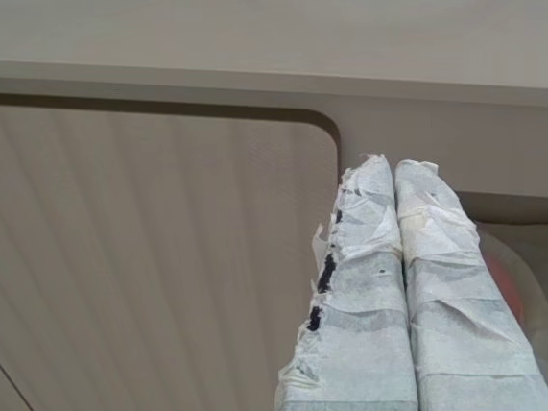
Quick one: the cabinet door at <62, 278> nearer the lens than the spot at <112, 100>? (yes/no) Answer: No.
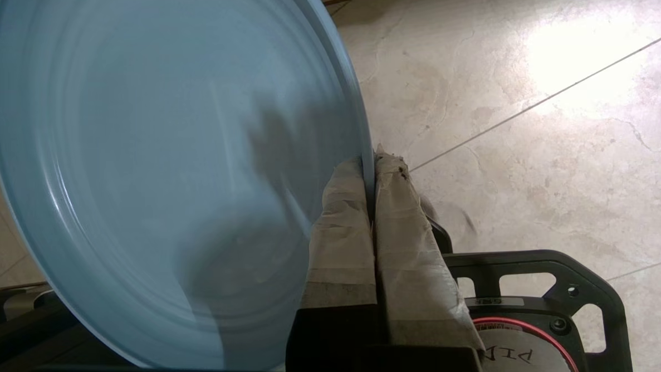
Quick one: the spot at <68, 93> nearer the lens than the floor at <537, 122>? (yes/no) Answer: Yes.
